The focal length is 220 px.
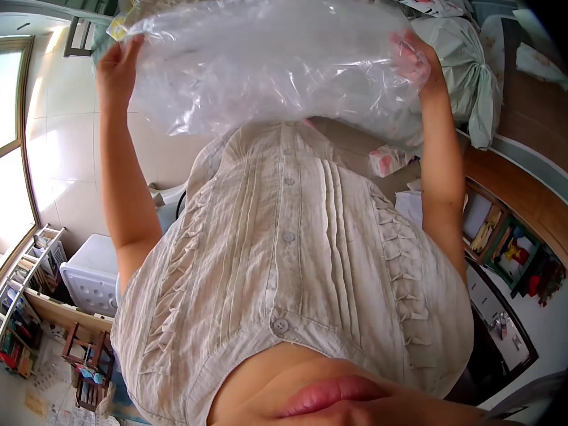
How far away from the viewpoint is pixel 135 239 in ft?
0.89

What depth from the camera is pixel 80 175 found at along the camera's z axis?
171.7 cm

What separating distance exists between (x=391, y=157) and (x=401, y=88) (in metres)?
1.32

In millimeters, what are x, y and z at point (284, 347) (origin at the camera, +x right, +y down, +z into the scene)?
(3, 104, 150)

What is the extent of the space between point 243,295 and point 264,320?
0.105ft

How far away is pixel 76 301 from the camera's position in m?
1.00

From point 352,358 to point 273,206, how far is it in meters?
0.18

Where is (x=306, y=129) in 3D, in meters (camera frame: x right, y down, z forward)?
(0.049, -0.169, 0.430)

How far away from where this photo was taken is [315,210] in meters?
0.26

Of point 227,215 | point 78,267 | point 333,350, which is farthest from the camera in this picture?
point 78,267

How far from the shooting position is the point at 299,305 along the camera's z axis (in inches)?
6.76

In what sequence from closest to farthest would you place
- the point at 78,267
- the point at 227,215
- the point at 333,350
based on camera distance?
the point at 333,350 < the point at 227,215 < the point at 78,267

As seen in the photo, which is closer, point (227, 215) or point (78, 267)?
point (227, 215)

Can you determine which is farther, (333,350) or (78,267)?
(78,267)

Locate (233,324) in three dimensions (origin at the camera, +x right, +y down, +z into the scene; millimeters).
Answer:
(-40, 92, 162)

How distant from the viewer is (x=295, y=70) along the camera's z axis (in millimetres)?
301

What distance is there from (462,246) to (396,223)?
5.62 inches

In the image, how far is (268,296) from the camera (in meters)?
0.18

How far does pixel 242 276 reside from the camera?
19.8 cm

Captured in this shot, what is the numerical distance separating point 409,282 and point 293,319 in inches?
5.03

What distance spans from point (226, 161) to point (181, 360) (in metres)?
0.31

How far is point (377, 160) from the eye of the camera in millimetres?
1411
